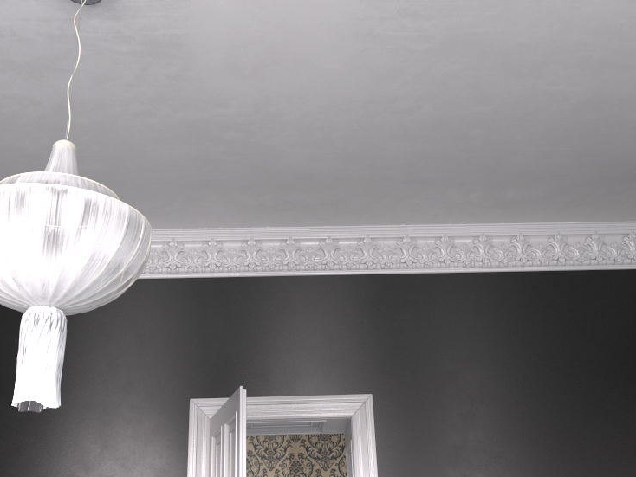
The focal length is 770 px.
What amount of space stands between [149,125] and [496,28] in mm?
2199

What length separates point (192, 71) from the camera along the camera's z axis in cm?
437

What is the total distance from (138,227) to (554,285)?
4295 millimetres

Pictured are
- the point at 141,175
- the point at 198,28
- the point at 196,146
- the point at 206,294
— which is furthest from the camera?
the point at 206,294

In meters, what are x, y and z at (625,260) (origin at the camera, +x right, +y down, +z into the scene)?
(2.58, 0.18, 6.45)

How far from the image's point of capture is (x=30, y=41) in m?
4.09

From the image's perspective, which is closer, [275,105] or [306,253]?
[275,105]

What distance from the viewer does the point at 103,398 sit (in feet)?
19.2

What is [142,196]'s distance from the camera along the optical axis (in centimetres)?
576

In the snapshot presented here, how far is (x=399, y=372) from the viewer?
19.7 ft

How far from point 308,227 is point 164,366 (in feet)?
5.25

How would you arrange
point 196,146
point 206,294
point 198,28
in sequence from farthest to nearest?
point 206,294, point 196,146, point 198,28

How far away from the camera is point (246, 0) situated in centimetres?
385

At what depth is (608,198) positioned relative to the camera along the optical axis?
19.9ft

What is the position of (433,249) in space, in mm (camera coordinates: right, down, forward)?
(964, 94, 6407)

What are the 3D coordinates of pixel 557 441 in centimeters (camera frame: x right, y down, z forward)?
(182, 154, 584)

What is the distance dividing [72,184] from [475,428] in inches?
156

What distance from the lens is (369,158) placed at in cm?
536

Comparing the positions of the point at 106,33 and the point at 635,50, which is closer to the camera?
the point at 106,33

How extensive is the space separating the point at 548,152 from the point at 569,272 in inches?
57.1

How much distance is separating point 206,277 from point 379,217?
4.88ft

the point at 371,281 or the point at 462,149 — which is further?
the point at 371,281

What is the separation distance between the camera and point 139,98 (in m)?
4.59
